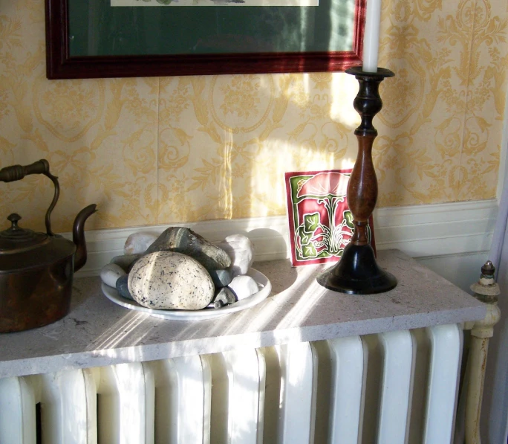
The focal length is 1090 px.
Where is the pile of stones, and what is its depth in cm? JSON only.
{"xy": [182, 270], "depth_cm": 159.6}
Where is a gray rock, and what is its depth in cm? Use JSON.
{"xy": [191, 248], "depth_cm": 166.1}
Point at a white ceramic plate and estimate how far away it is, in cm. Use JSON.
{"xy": [197, 313], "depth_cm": 161.3}
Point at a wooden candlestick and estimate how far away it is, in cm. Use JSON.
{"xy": [362, 200], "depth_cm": 173.8}
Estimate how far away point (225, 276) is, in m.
1.658
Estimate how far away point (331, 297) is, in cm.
173.6
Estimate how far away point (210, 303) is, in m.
1.636
